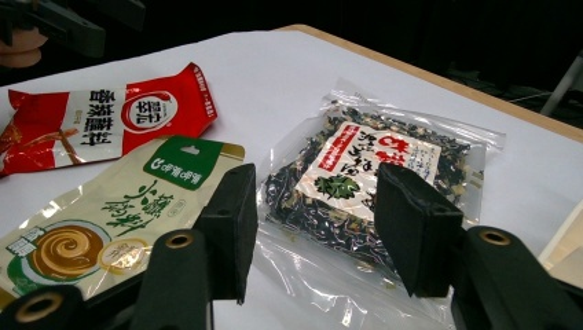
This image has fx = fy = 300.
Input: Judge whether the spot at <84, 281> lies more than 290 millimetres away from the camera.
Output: Nope
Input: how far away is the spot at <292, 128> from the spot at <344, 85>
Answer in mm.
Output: 98
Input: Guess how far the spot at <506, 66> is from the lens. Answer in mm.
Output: 1781
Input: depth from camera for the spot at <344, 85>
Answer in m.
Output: 0.378
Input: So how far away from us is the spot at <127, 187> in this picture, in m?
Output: 0.264
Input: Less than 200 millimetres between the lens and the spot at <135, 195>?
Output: Nope
